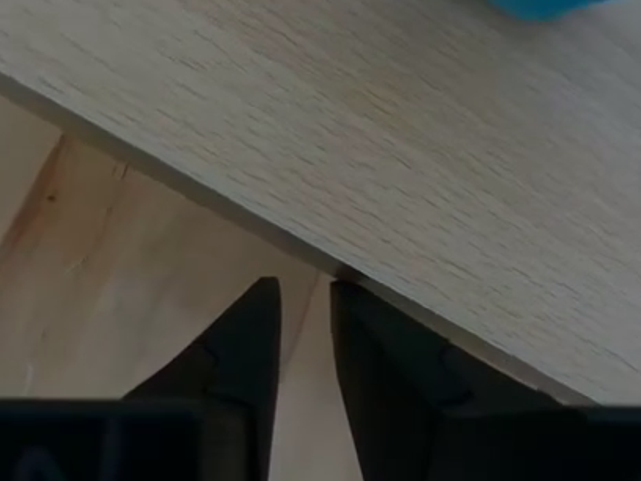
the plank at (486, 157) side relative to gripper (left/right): right
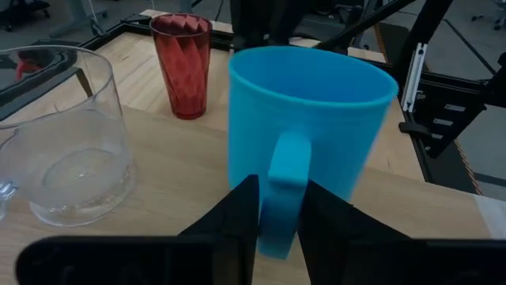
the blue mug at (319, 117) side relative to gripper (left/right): right
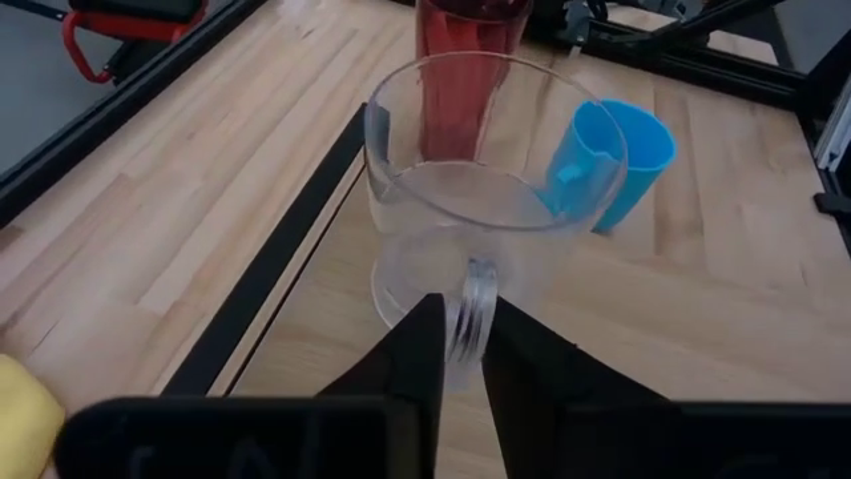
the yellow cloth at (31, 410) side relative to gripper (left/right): left
